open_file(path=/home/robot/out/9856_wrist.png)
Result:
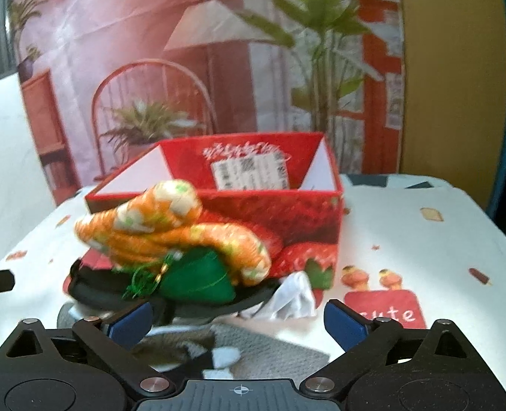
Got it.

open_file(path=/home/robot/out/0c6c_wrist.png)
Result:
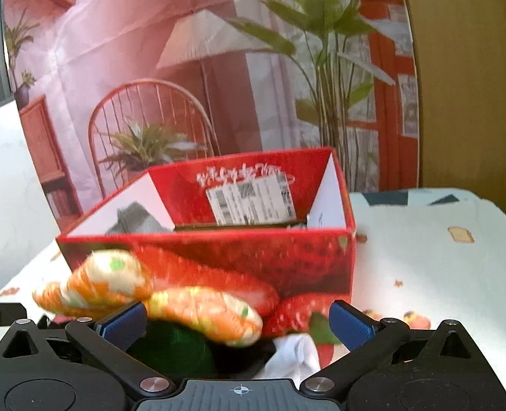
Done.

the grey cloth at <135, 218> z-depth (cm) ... 38.9
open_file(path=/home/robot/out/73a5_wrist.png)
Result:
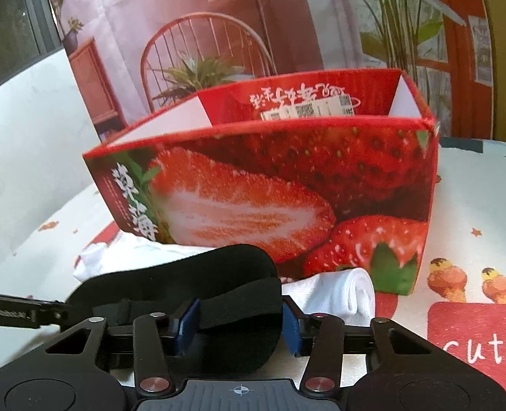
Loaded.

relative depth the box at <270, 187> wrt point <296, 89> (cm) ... -17.6
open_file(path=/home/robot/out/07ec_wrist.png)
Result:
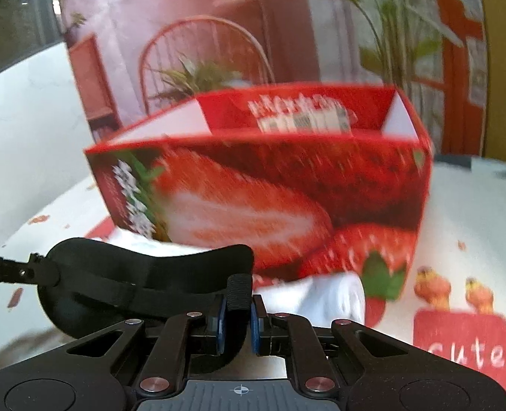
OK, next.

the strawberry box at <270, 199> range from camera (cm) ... 19.6
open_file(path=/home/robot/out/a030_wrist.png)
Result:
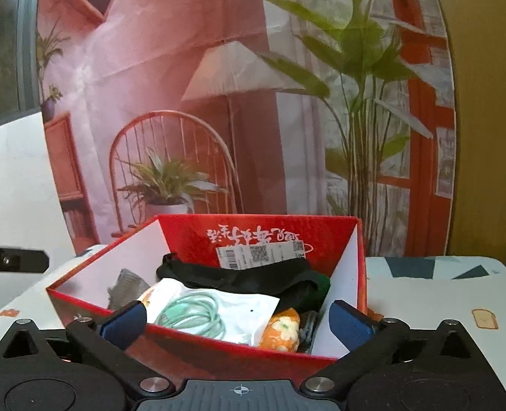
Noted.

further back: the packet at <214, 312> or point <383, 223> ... point <383, 223>
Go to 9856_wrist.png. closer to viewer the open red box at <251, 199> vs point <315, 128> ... open red box at <251, 199>
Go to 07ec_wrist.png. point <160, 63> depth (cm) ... 70.8
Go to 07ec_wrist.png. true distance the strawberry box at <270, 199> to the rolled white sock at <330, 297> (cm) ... 7.7
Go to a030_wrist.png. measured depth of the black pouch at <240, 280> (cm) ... 36.3
